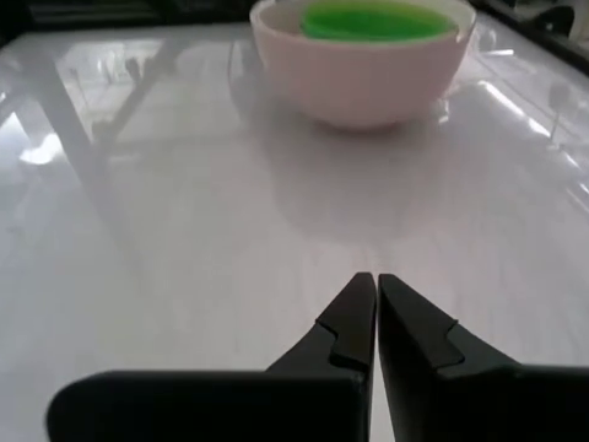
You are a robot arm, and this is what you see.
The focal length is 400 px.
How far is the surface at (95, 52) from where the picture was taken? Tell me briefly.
Roughly 59.5 centimetres from the viewpoint.
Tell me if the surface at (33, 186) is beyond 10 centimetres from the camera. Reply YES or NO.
YES.
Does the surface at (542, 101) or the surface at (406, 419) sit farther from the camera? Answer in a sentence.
The surface at (542, 101) is further away.
